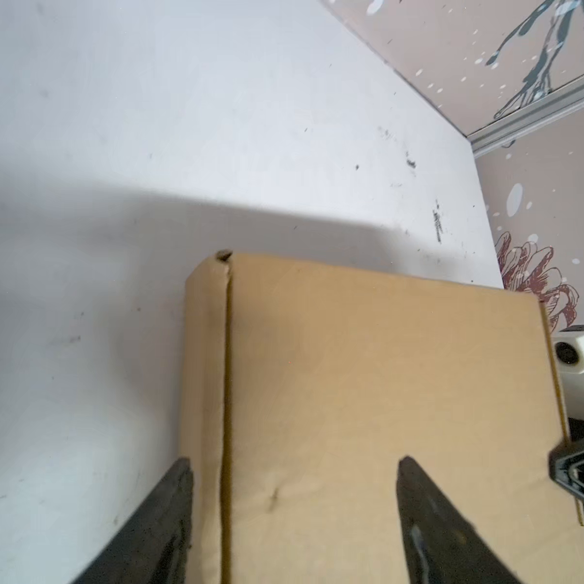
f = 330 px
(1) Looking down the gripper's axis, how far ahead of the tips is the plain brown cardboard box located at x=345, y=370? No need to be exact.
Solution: About 7 centimetres
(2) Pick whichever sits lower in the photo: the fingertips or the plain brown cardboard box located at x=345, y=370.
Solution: The fingertips
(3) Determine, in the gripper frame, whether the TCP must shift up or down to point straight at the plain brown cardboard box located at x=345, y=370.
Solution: Down
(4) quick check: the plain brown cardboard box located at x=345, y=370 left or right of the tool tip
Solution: Right
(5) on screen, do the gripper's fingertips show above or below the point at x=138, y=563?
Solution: Above
